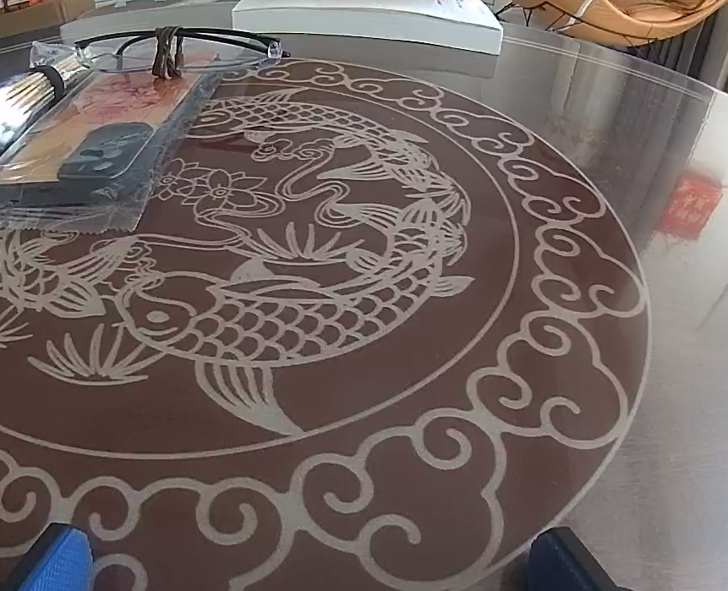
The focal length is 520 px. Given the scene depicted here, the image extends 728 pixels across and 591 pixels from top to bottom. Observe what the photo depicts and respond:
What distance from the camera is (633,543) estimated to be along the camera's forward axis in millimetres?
114

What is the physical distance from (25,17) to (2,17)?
0.518ft

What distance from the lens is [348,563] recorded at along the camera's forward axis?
0.107 metres

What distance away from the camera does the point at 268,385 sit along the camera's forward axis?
13.9cm

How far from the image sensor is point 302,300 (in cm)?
16.4

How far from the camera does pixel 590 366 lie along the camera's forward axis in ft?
0.511

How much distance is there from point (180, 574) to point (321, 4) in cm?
39.1

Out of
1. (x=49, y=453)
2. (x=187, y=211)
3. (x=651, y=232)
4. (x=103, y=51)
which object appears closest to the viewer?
(x=49, y=453)

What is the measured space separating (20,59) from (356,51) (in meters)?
0.305

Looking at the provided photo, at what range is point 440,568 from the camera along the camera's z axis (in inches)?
4.23

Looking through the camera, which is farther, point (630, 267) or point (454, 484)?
point (630, 267)

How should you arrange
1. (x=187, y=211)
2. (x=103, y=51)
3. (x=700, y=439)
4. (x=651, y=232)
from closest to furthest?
(x=700, y=439)
(x=187, y=211)
(x=651, y=232)
(x=103, y=51)

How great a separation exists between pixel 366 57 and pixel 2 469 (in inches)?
12.68

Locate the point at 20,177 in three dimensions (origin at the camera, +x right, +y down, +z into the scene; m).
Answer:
(-0.147, -0.058, 0.190)

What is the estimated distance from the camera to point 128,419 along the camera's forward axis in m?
0.127

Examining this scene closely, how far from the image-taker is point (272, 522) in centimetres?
11.2

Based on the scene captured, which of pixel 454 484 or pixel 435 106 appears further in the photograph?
pixel 435 106

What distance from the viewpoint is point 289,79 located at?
297 millimetres

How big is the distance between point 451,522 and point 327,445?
0.121 ft

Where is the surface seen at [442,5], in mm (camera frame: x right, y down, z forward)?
(71, -245, 387)

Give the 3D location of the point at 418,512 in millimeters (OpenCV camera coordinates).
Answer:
(14, 52, 117)

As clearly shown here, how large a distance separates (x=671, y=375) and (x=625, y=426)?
0.113 feet

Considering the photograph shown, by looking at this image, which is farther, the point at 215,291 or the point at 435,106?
the point at 435,106
